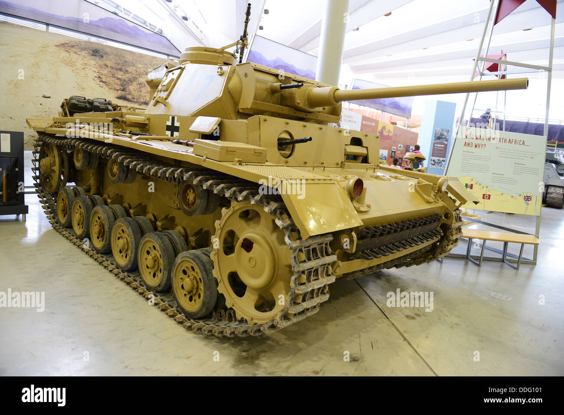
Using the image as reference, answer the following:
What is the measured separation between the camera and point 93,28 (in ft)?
33.6

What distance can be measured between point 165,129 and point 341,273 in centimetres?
338

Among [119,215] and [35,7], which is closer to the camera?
[119,215]

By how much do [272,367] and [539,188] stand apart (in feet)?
21.1

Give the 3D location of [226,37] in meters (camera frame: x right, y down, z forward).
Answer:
(-2.90, -8.88, 20.22)

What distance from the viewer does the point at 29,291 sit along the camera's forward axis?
445 cm

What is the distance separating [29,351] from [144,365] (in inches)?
40.4

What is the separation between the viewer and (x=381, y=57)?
72.1ft

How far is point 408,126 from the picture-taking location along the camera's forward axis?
1778 cm

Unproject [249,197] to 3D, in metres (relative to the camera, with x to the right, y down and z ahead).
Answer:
(-0.27, -0.08, 3.27)

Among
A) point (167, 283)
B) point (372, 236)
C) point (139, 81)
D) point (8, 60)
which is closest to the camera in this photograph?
point (372, 236)

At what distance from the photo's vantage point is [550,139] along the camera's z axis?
725 inches

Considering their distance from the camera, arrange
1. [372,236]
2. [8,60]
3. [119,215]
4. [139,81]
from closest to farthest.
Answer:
[372,236]
[119,215]
[8,60]
[139,81]

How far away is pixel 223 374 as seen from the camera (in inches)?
129

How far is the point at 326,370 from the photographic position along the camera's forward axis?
347cm

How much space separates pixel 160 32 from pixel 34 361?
1159 cm

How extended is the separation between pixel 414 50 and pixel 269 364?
68.9ft

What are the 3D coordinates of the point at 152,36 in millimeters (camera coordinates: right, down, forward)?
(-3918, -5189, 11719)

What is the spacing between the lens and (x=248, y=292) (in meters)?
3.54

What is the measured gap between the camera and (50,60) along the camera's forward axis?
942 centimetres

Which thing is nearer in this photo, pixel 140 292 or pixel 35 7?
pixel 140 292

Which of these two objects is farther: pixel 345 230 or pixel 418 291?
pixel 418 291

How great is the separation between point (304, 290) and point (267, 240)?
573mm
